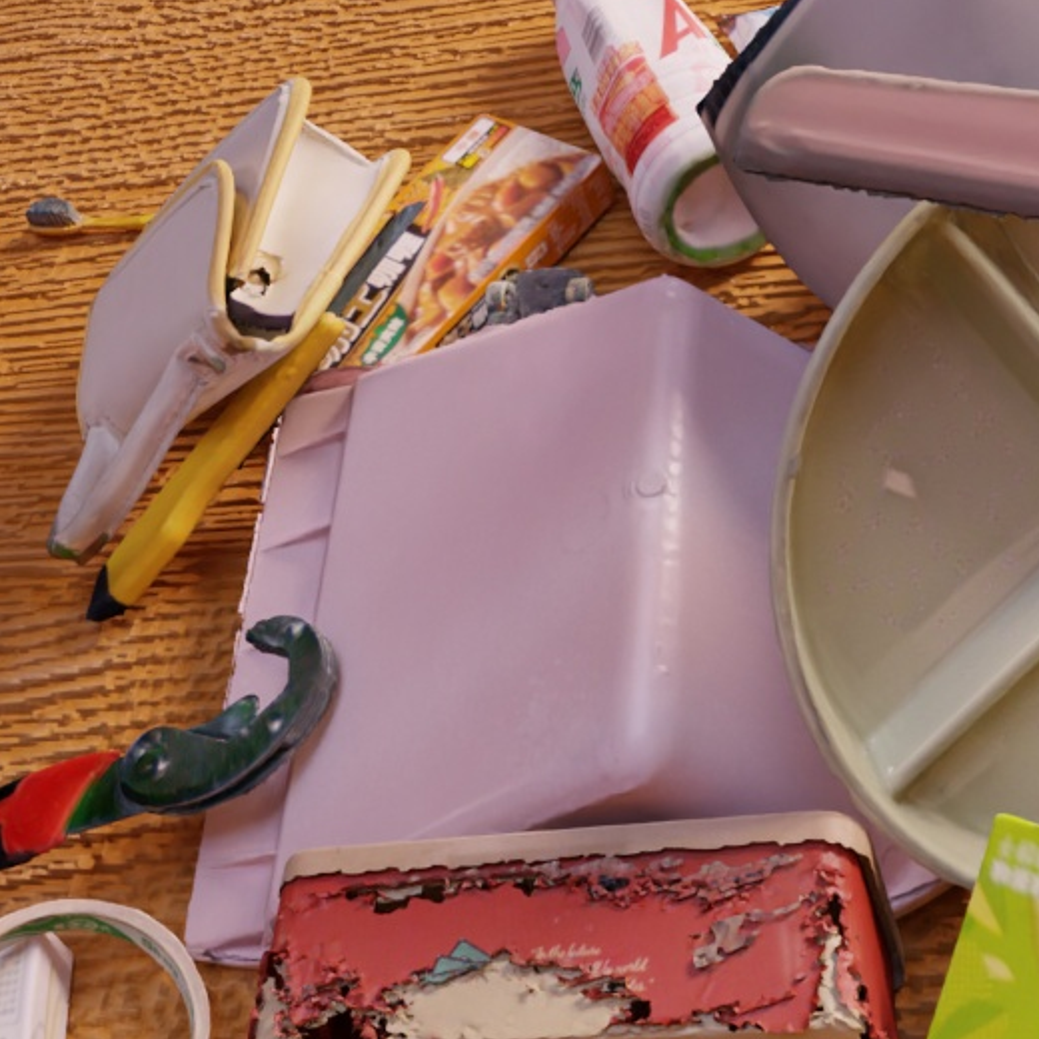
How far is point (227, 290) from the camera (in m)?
0.67
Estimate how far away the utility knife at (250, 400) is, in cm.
68.8
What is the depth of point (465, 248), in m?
0.75
